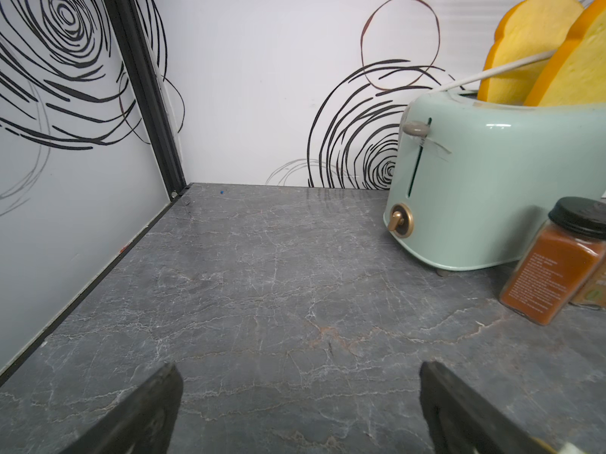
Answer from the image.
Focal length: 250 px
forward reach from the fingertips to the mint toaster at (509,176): 15.0 centimetres
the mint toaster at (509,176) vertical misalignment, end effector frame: 2.8 centimetres up
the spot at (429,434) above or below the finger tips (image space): below
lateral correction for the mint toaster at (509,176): right
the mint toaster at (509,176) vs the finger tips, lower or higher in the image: higher
